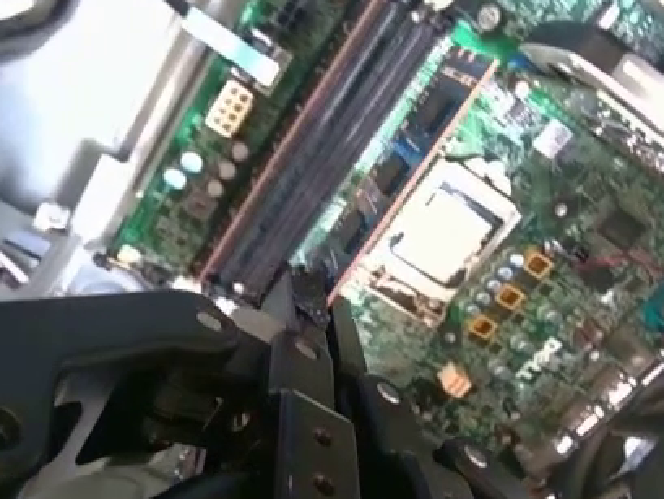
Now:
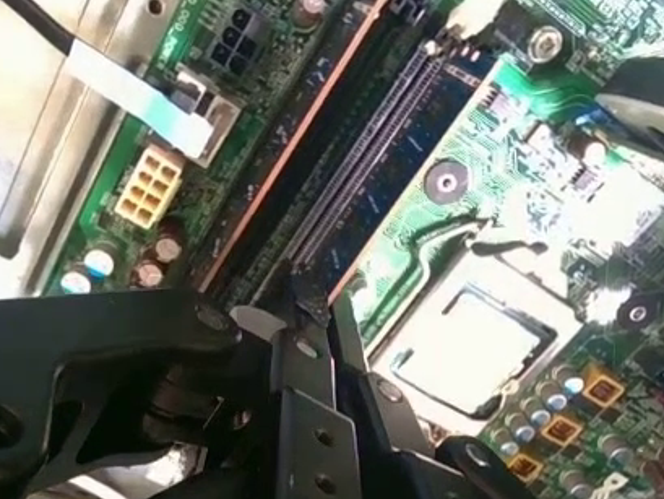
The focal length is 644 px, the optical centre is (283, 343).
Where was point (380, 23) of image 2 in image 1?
[383, 0]
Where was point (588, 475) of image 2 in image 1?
[531, 337]
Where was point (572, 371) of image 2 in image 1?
[515, 251]
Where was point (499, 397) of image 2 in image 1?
[464, 270]
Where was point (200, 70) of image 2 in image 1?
[266, 31]
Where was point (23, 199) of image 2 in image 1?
[133, 123]
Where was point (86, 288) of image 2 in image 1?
[180, 185]
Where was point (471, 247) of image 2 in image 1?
[444, 157]
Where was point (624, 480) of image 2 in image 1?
[558, 344]
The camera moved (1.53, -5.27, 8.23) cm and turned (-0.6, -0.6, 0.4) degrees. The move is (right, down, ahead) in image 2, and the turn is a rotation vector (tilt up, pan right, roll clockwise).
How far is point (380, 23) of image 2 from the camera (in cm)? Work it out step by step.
Same point in image 1: (383, 0)
Lens distortion: small
Corrected for the turn = (383, 0) rotated by (0.6, 0.6, -0.4) degrees = (388, -10)
Parallax in y = -10 - 23 = -33 px
Pixels from centre = -10 - 343 = -353 px
Depth = (focal length * move down - pixels from centre * move ahead) / parallax = (644 * (-5.27) - (-353) * 8.23) / (-33) = (-3393.88 - (-2905.19)) / (-33) = -488.69 / (-33) = 14.8 cm
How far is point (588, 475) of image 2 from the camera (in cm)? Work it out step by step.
Same point in image 1: (531, 337)
Lens distortion: small
Corrected for the turn = (531, 337) rotated by (0.6, 0.6, -0.4) degrees = (539, 328)
Parallax in y = 328 - 475 = -147 px
Pixels from centre = 328 - 343 = -15 px
Depth = (focal length * move down - pixels from centre * move ahead) / parallax = (644 * (-5.27) - (-15) * 8.23) / (-147) = (-3393.88 - (-123.45)) / (-147) = -3270.43 / (-147) = 22.2 cm
